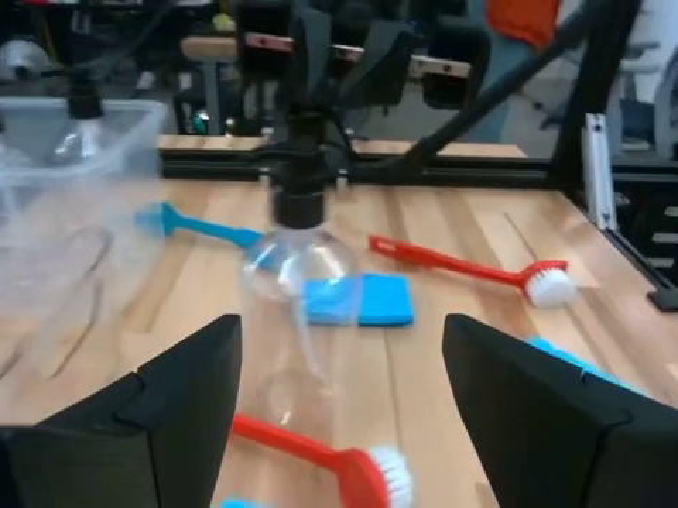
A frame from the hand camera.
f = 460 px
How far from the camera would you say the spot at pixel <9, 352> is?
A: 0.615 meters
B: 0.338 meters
B
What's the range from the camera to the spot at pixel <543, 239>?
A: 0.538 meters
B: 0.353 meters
A
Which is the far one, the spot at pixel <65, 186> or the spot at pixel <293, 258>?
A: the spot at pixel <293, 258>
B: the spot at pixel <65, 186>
B
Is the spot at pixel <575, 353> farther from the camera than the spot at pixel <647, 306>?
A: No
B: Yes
A
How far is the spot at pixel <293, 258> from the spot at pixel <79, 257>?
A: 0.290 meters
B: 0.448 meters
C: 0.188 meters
C
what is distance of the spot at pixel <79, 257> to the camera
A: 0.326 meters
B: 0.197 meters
A
